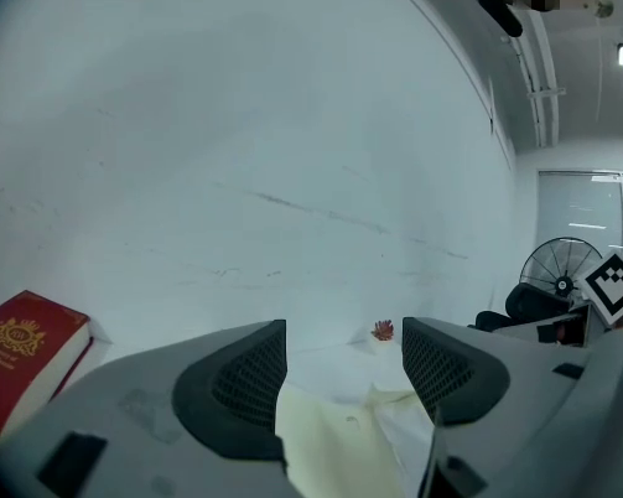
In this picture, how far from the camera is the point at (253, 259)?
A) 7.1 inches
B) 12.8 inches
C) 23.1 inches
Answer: B
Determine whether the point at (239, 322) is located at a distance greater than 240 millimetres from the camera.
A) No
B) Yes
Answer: B
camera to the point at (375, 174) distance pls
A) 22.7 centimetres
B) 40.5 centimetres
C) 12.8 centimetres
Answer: B
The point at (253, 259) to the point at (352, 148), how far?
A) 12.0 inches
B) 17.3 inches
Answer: A
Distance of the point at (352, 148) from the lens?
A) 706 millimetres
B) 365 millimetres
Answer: B
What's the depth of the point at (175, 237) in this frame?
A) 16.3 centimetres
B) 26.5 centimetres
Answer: B
